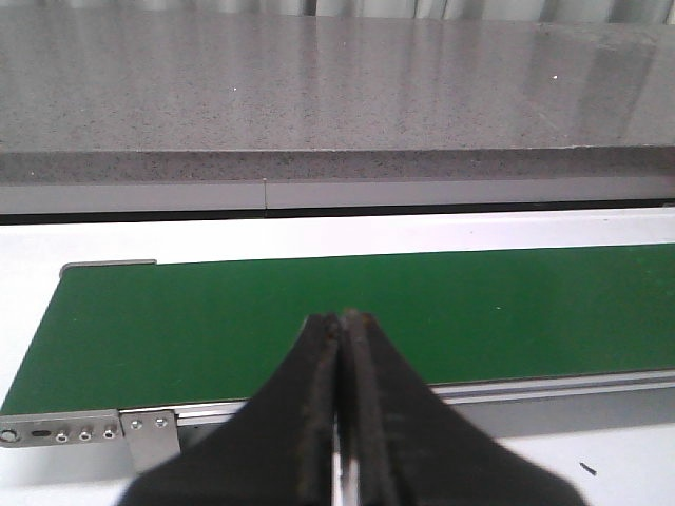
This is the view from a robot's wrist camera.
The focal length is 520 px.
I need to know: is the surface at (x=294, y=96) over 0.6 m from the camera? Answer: Yep.
